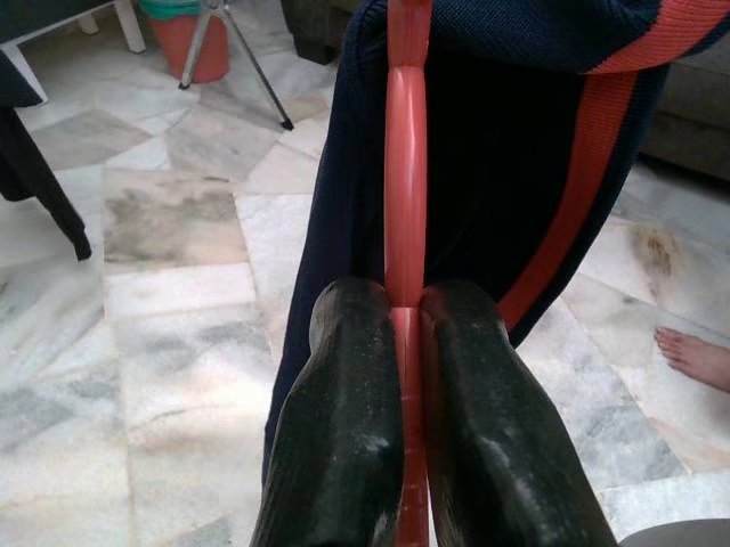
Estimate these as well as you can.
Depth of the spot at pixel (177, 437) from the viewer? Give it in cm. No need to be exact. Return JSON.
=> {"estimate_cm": 78}
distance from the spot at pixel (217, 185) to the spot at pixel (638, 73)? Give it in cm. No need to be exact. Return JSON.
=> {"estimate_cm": 117}
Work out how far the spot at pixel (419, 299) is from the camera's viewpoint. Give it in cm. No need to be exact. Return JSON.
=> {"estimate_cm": 9}
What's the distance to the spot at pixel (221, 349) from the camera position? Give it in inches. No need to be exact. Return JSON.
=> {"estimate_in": 35}
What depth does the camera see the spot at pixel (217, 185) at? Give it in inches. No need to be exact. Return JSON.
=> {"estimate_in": 46}
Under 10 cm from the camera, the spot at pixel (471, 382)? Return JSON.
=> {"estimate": true}
